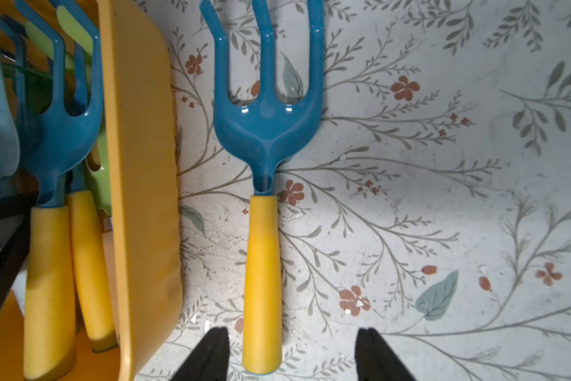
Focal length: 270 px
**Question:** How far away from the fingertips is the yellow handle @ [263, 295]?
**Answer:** around 7.3 cm

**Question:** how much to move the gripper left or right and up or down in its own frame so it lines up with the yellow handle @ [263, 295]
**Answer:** 2.1 cm left, 3.9 cm down

